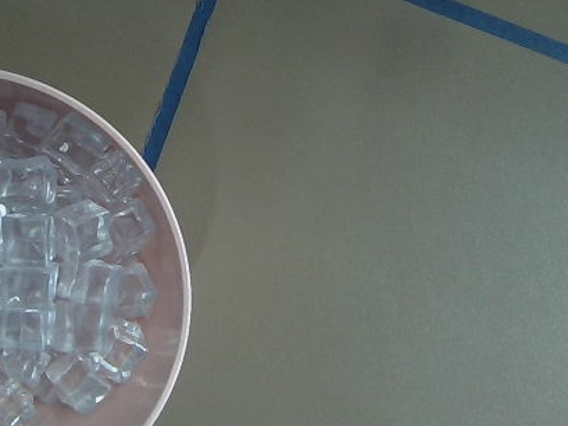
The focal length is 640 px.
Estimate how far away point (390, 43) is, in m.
0.37
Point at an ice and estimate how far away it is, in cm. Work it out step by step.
Location: (81, 389)
Edges: (55, 358), (97, 405)
Size in pixels = sqrt((97 - 55)**2 + (405 - 358)**2) = 63 px
Physical size ~ 3.2 cm
Distance = focal length * physical size / size in pixels = 640 * 3.2 / 63 = 32.5 cm
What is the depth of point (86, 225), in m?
0.32
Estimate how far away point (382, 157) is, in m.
0.37
